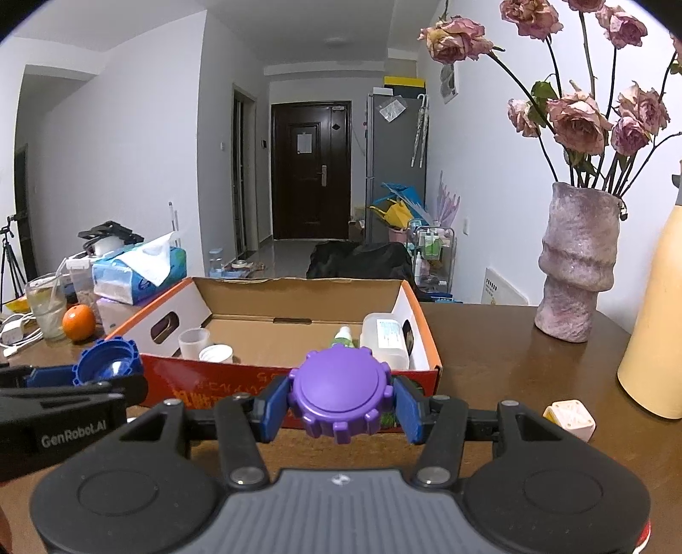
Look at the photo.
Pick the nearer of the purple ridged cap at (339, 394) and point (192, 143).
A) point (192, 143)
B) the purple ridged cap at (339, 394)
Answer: B)
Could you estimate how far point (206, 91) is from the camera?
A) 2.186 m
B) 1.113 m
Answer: A)
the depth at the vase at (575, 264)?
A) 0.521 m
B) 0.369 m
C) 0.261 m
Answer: B)
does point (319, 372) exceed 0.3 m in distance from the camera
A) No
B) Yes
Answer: A)
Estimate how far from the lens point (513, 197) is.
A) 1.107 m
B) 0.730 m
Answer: A)
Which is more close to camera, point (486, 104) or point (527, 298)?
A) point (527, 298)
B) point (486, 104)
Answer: A)
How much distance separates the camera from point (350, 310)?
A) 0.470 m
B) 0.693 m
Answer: A)
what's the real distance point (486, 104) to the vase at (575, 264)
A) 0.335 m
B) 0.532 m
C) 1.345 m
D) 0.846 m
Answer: C)
